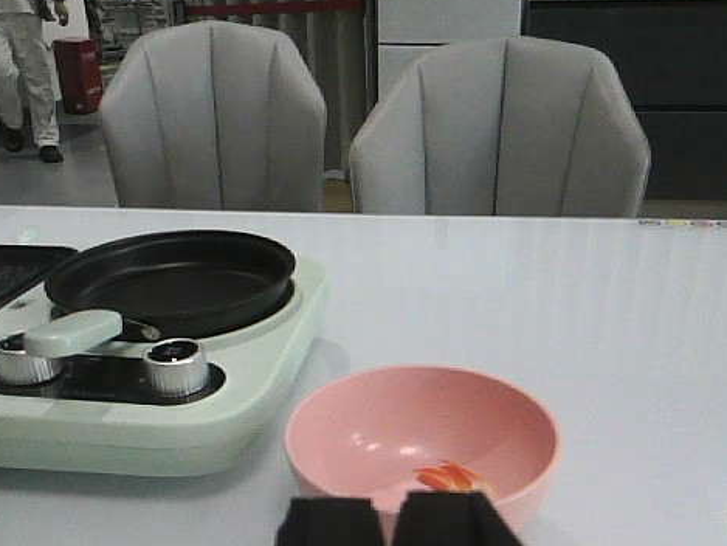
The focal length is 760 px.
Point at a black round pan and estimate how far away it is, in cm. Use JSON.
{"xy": [194, 283], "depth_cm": 55.8}
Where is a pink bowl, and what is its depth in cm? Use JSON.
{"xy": [372, 427], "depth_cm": 42.0}
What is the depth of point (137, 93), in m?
1.652
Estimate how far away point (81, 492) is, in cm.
42.1
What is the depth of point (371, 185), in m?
1.256
